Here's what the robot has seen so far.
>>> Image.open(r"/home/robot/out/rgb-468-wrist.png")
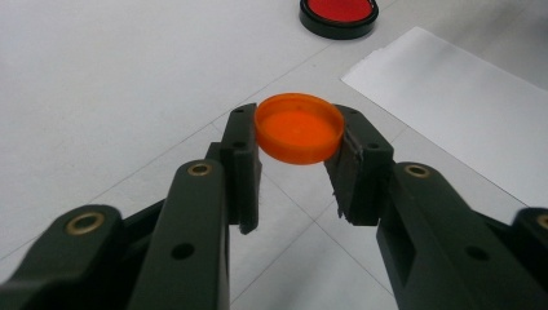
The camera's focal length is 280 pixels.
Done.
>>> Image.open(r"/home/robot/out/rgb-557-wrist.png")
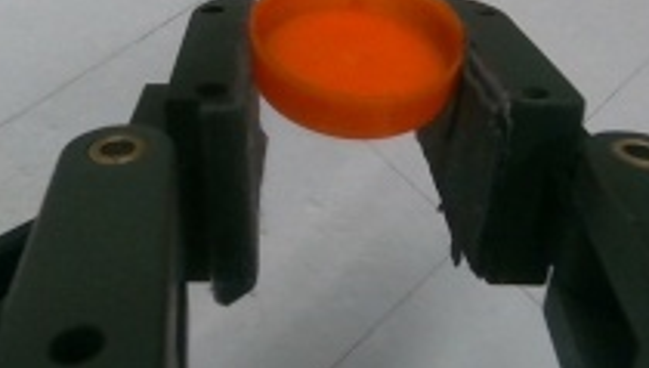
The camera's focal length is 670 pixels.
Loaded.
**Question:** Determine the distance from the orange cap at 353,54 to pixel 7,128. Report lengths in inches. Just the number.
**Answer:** 4.3

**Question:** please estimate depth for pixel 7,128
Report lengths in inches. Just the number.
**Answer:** 6.1

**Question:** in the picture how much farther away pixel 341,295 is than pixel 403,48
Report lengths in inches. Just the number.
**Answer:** 2.5

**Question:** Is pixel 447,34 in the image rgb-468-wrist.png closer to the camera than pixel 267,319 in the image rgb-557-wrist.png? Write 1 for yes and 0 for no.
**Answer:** 0

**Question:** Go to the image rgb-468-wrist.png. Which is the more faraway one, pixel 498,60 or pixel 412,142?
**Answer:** pixel 498,60

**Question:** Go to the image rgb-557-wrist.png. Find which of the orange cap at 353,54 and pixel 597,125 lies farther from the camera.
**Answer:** pixel 597,125

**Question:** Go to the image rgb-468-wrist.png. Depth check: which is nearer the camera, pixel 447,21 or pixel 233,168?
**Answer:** pixel 233,168

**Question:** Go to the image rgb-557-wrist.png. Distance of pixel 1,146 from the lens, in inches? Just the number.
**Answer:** 6.0

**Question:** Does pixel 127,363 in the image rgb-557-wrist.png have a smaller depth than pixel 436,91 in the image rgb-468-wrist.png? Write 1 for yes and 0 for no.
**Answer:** 1

